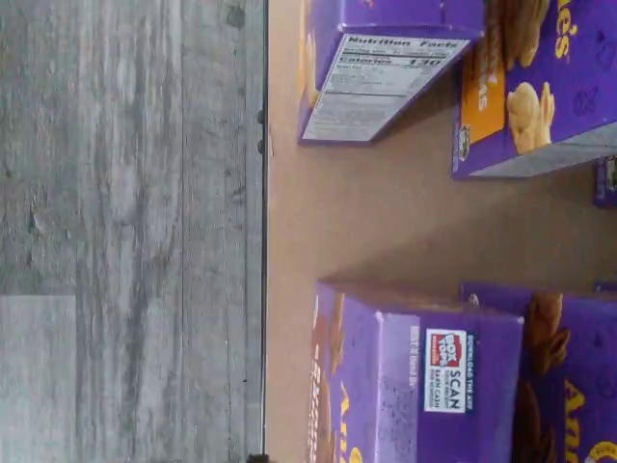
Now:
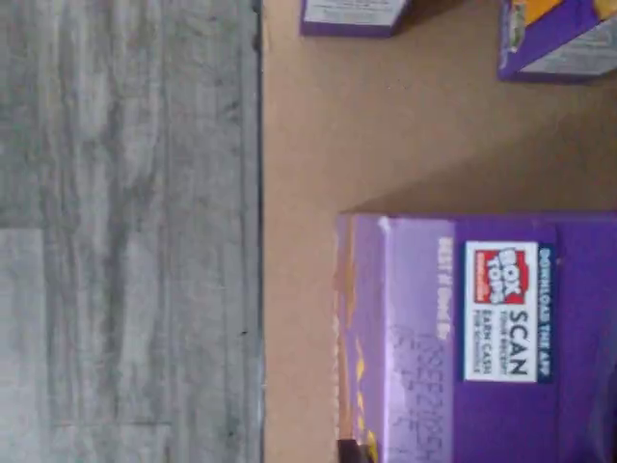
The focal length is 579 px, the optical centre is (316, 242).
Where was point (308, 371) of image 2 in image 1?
[303, 413]
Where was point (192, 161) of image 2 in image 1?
[204, 237]
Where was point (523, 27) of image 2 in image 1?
[468, 144]
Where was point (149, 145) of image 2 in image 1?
[169, 223]
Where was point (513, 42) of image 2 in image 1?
[462, 153]
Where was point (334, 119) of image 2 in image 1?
[323, 208]
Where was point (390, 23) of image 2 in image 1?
[369, 139]
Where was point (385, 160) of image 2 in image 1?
[363, 241]
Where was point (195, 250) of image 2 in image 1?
[205, 311]
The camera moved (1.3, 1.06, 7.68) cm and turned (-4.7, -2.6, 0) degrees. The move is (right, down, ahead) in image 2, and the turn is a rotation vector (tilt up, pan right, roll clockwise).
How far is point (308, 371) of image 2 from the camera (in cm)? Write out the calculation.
Same point in image 1: (303, 413)
Lens distortion: small
With the camera's turn undone = (303, 413) rotated by (4.7, 2.6, 0) degrees = (329, 362)
Disparity in x = 329 - 308 = 21 px
Pixels from centre = 329 - 316 = 13 px
Depth = (focal length * move right - pixels from centre * move ahead) / disparity = (579 * 1.3 - 13 * 7.68) / 21 = (752.7 - 99.84) / 21 = 652.86 / 21 = 31.1 cm
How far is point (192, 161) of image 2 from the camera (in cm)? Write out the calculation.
Same point in image 1: (204, 237)
Lens distortion: small
With the camera's turn undone = (204, 237) rotated by (4.7, 2.6, 0) degrees = (231, 190)
Disparity in x = 231 - 192 = 39 px
Pixels from centre = 231 - 316 = -85 px
Depth = (focal length * move right - pixels from centre * move ahead) / disparity = (579 * 1.3 - (-85) * 7.68) / 39 = (752.7 - (-652.8)) / 39 = 1405.5 / 39 = 36.0 cm
